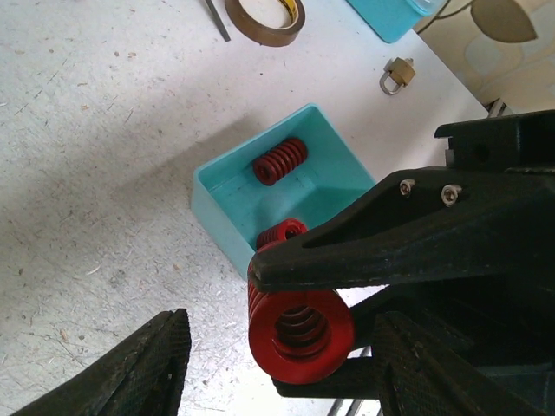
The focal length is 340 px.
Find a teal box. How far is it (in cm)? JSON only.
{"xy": [234, 207], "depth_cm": 32.9}
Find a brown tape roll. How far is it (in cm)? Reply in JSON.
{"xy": [270, 36], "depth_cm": 39.8}
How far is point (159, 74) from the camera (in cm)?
34.0
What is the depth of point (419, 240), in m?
0.084
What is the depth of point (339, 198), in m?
0.366
